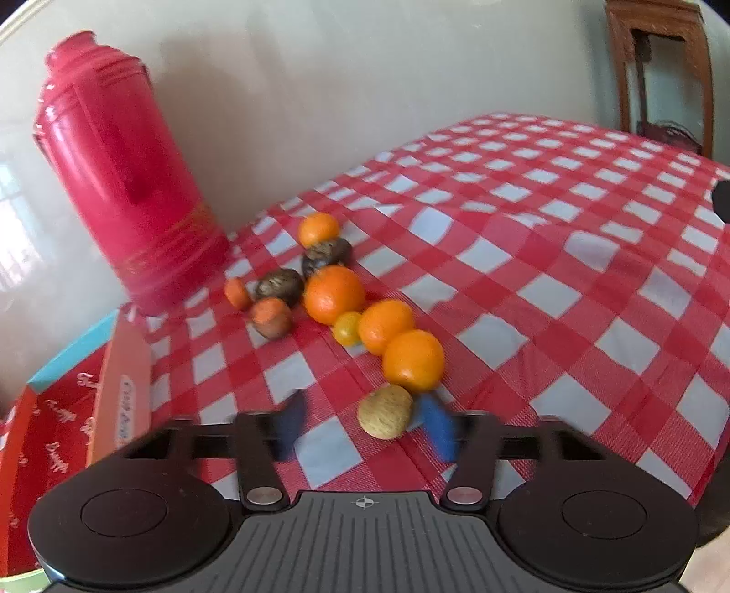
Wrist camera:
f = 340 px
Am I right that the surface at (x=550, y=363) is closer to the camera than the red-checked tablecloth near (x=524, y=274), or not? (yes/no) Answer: Yes
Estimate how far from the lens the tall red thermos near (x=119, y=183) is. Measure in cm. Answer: I'd estimate 25.4 cm.
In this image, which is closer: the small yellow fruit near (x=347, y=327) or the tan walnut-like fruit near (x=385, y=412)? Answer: The tan walnut-like fruit is nearer.
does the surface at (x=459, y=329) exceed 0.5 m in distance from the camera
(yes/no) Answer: No
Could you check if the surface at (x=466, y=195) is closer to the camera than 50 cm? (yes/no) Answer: Yes
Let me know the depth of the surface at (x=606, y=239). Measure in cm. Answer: It's roughly 19.4 cm from the lens.
